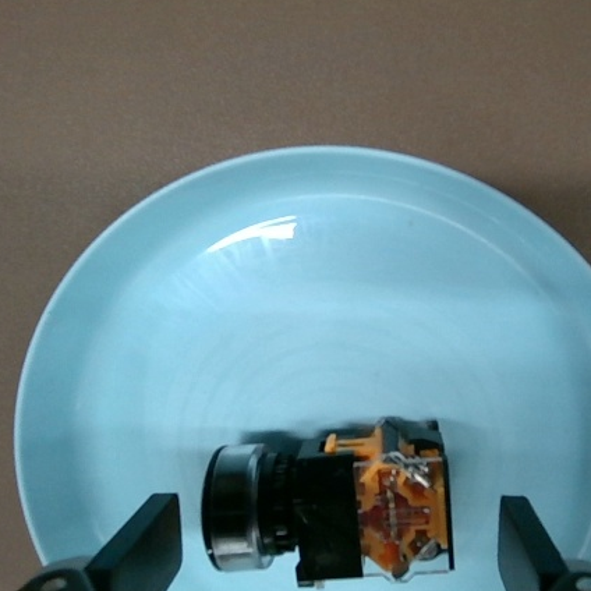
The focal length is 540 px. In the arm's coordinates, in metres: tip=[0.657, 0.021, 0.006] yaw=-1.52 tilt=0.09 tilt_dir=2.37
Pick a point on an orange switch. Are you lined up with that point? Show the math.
Orange switch: pixel (349, 508)
Going straight down, the gripper lands at: (339, 525)
Error right in the image ≈ 0.006 m
Error up in the image ≈ 0.016 m
Image right, in the arm's axes = (cos(yaw), sin(yaw)) = (cos(-1.52), sin(-1.52)) = (0.051, -0.999)
Image up, in the arm's axes = (-sin(yaw), cos(yaw)) = (0.999, 0.051)
Move = error right × image right + error up × image up = 0.006 × (0.051, -0.999) + 0.016 × (0.999, 0.051) = (0.016, -0.005) m
New position = tip + move = (0.657, 0.021) + (0.016, -0.005) = (0.673, 0.016) m
Distance to move = √(0.016² + (-0.005)²) = 0.017 m
Lined up (within 0.02 m)? 0.017 < 0.02, so yes
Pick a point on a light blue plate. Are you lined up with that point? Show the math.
Light blue plate: pixel (340, 259)
Going straight down, the gripper lands at: (339, 525)
Error right in the image ≈ 0.002 m
Error up in the image ≈ 0.080 m
Image right, in the arm's axes = (cos(yaw), sin(yaw)) = (cos(-1.52), sin(-1.52)) = (0.051, -0.999)
Image up, in the arm's axes = (-sin(yaw), cos(yaw)) = (0.999, 0.051)
Move = error right × image right + error up × image up = 0.002 × (0.051, -0.999) + 0.080 × (0.999, 0.051) = (0.080, 0.002) m
New position = tip + move = (0.657, 0.021) + (0.080, 0.002) = (0.737, 0.023) m
Distance to move = √(0.080² + 0.002²) = 0.080 m
Lined up (within 0.02 m)? 0.080 ≥ 0.02, so no
